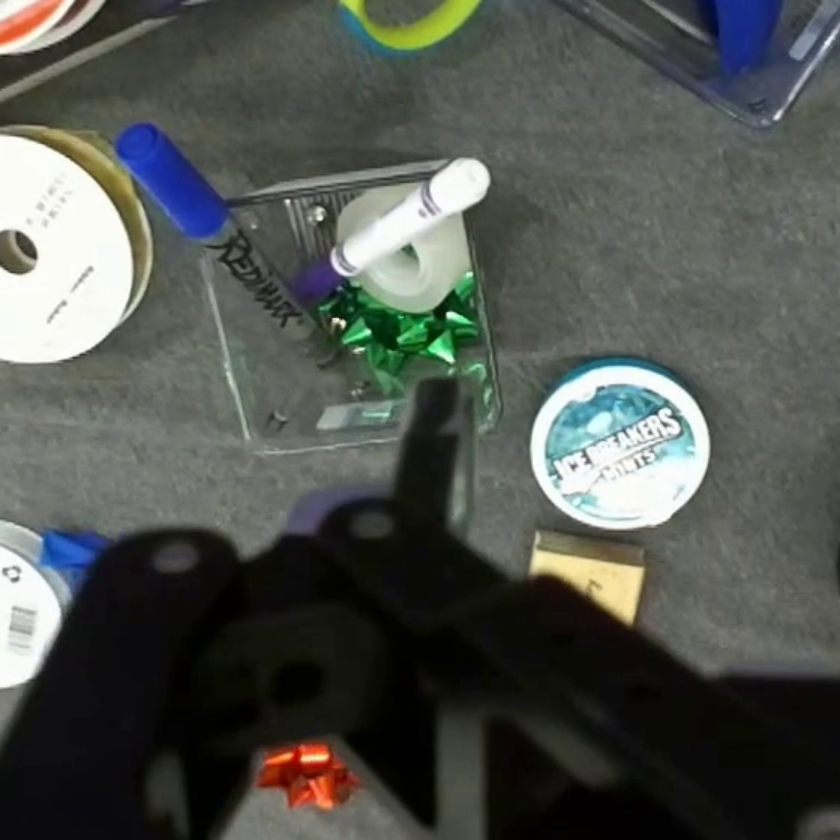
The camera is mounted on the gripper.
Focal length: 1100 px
estimated 3D distance, the round mint tin at (617, 452) to the blue marker at (158, 162) (centimetres)	23.2
estimated width of the round mint tin at (617, 452) (centimetres)	7.7
the round mint tin at (617, 452) observed depth (centimetres)	48.2
